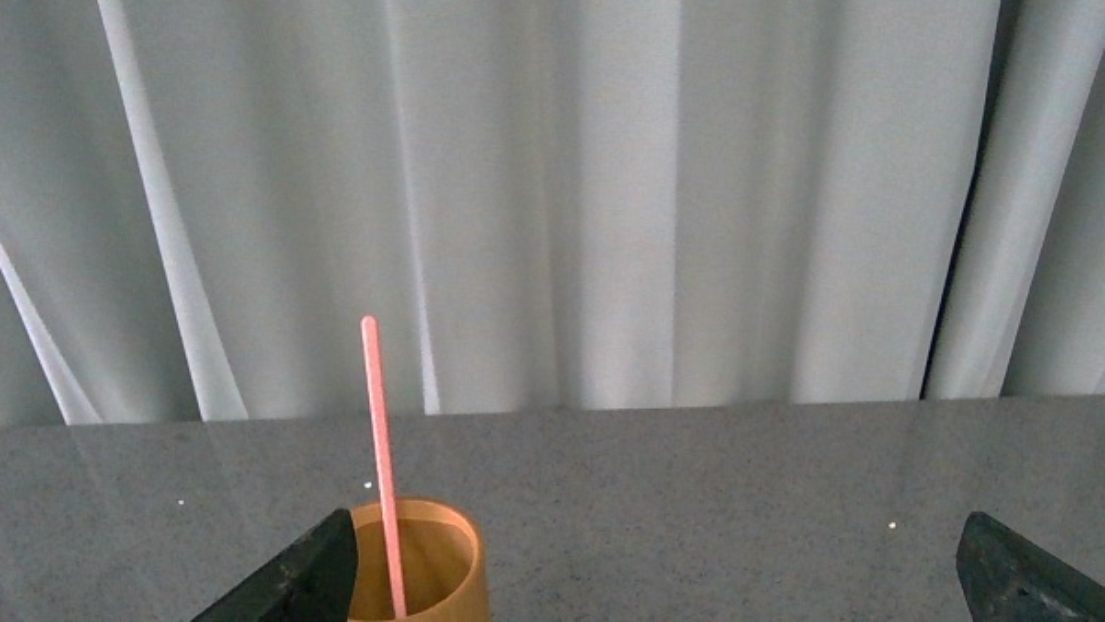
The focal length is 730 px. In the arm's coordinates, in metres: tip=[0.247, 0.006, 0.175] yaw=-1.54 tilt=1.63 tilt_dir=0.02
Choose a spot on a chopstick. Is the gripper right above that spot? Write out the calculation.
Chopstick: pixel (381, 459)
Spot straight below the gripper: below the image
Error right in the image ≈ -0.107 m
Error up in the image ≈ 0.212 m
Image right, in the arm's axes = (cos(yaw), sin(yaw)) = (cos(-1.54), sin(-1.54)) = (0.031, -1.000)
Image up, in the arm's axes = (-sin(yaw), cos(yaw)) = (1.000, 0.031)
Move = error right · image right + error up · image up = -0.107 · (0.031, -1.000) + 0.212 · (1.000, 0.031) = (0.209, 0.114) m
Goal = tip + move = (0.247, 0.006) + (0.209, 0.114) = (0.456, 0.120) m
Length of the move = √(0.209² + 0.114²) = 0.238 m
Lined up (within 0.02 m)? 0.238 ≥ 0.02, so no
